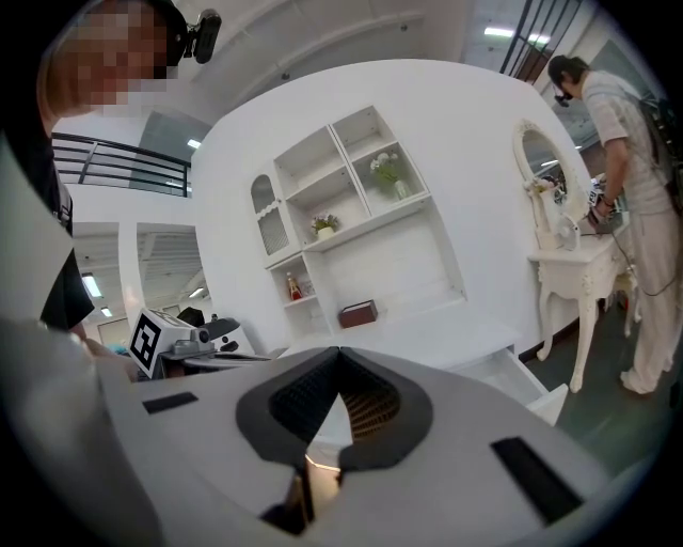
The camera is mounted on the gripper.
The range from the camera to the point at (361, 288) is 102.1 cm.
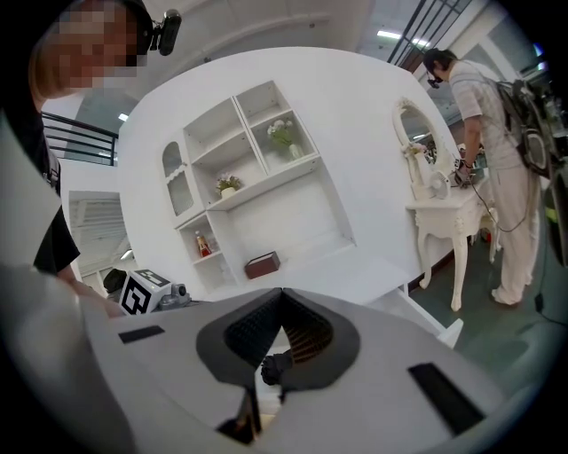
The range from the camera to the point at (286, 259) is 92.3 cm.
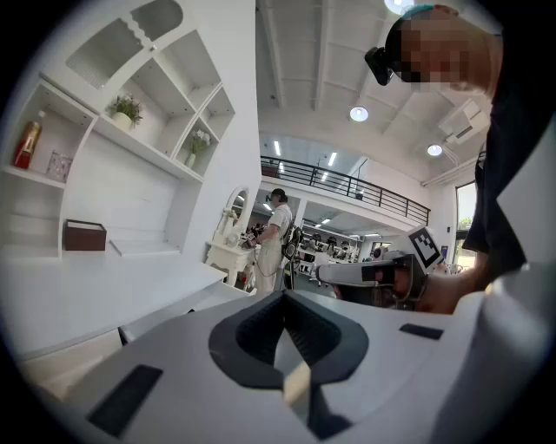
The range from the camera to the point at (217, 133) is 82.4 cm.
